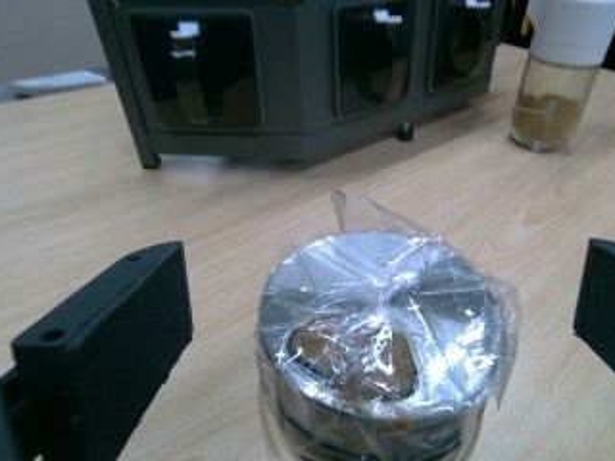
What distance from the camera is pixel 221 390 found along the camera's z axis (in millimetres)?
209

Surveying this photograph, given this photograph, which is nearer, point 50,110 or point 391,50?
point 391,50

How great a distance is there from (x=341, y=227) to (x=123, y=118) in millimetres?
319

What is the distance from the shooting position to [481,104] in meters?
0.534

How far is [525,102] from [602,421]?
1.045 feet

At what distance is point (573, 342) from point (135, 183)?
349mm

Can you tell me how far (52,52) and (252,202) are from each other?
4.992ft

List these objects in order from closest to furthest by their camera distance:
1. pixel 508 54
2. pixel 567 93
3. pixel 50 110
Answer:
pixel 567 93 < pixel 50 110 < pixel 508 54

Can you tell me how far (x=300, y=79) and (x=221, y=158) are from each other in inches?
4.92

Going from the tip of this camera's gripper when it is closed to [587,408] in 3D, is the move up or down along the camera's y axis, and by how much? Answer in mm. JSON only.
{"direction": "down", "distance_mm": 80}

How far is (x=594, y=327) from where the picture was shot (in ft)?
0.292

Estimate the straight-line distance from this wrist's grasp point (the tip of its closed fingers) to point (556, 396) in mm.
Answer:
158

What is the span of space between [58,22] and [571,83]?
1.620m

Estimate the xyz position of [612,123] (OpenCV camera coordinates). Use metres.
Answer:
(0.378, -0.133, 0.488)

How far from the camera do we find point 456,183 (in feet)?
1.215

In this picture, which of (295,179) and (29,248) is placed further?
(295,179)

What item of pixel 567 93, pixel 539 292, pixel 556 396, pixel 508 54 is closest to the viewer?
pixel 556 396

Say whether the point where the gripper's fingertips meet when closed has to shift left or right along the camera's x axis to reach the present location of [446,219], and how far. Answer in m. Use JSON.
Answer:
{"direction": "right", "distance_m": 0.093}

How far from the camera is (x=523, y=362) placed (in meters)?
0.217

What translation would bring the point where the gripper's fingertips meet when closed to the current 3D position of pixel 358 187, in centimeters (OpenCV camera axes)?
(2.7, -4.6, 25.4)

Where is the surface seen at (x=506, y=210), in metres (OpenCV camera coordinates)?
(0.166, -0.017, 0.335)

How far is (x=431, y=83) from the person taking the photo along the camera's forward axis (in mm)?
412

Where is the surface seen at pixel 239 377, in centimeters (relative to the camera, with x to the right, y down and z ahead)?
(-3.4, 7.5, 21.4)

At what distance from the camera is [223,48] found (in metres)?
0.313

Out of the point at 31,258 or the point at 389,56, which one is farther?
the point at 389,56

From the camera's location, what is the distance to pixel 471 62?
1.382 feet

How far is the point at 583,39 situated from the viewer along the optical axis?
35.4cm
